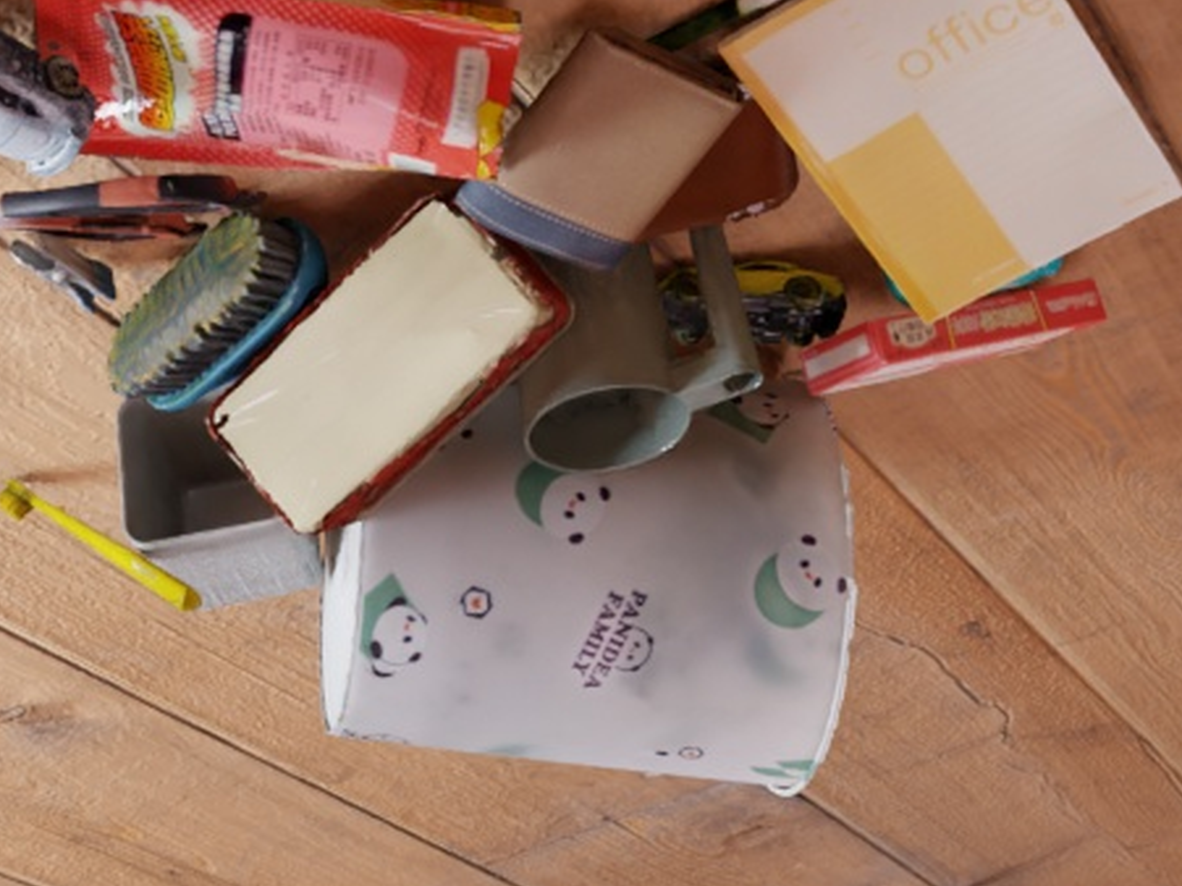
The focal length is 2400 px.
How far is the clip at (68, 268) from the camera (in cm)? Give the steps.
Edge pixels: (10, 238), (115, 298)
Actual size parallel to the image plane ≈ 5.8 cm
Size in the image = √((115 − 10)² + (298 − 238)²) = 121 px
Distance from the camera = focal length × actual size / size in the image = 2400 × 5.8 / 121 = 115.0 cm
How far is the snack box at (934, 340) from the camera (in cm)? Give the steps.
Edge pixels: (802, 371), (1101, 297)
Actual size parallel to the image plane ≈ 16.4 cm
Size in the image = √((1101 − 802)² + (371 − 297)²) = 308 px
Distance from the camera = focal length × actual size / size in the image = 2400 × 16.4 / 308 = 127.8 cm
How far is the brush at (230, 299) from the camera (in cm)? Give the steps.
Edge pixels: (127, 398), (303, 223)
Actual size parallel to the image plane ≈ 12.2 cm
Size in the image = √((303 − 127)² + (398 − 223)²) = 248 px
Distance from the camera = focal length × actual size / size in the image = 2400 × 12.2 / 248 = 118.1 cm
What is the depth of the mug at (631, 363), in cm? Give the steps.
Edge pixels: (519, 388), (750, 324)
Actual size parallel to the image plane ≈ 12.1 cm
Size in the image = √((750 − 519)² + (388 − 324)²) = 240 px
Distance from the camera = focal length × actual size / size in the image = 2400 × 12.1 / 240 = 121.0 cm
